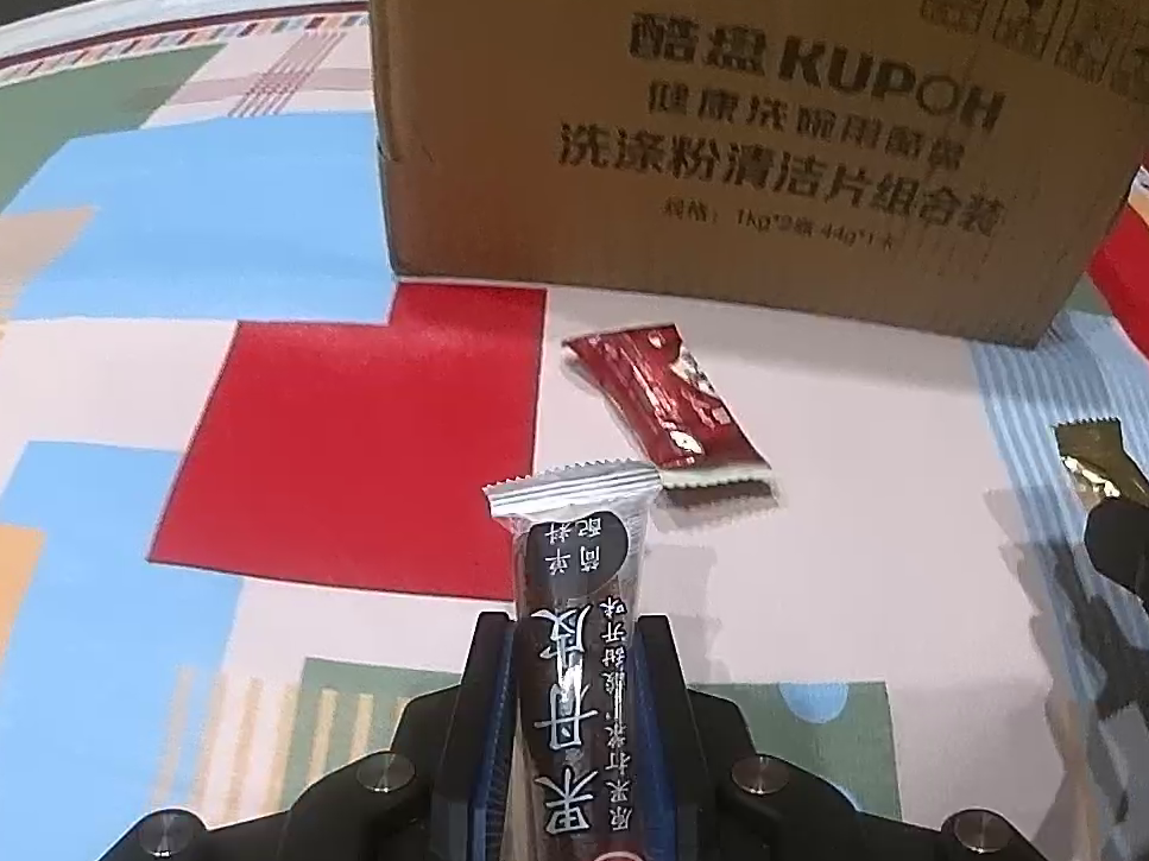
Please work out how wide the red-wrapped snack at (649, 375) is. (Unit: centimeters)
About 2.4 cm.

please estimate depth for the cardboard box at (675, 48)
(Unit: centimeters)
Around 15.8 cm.

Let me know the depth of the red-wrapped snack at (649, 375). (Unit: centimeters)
The red-wrapped snack at (649, 375) sits about 18.5 cm away.

